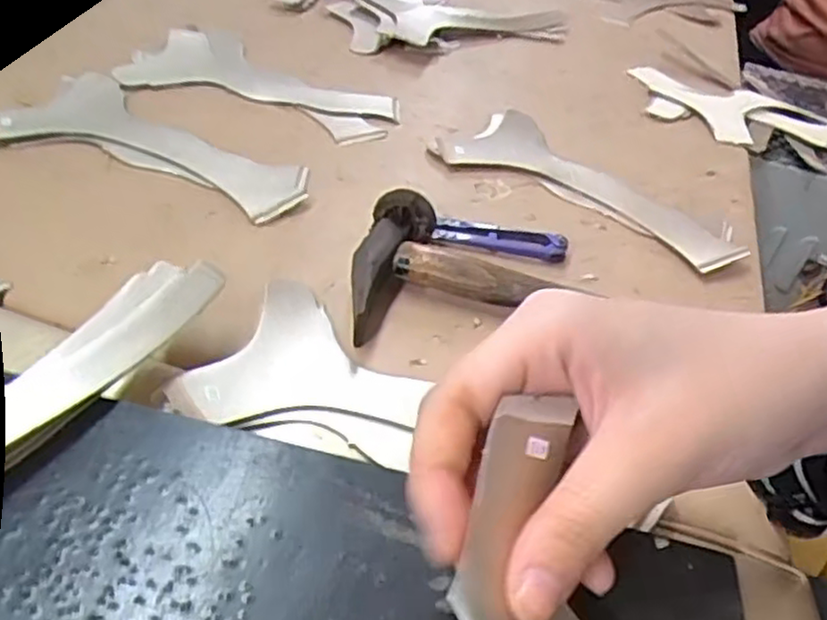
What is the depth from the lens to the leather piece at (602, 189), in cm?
45.9
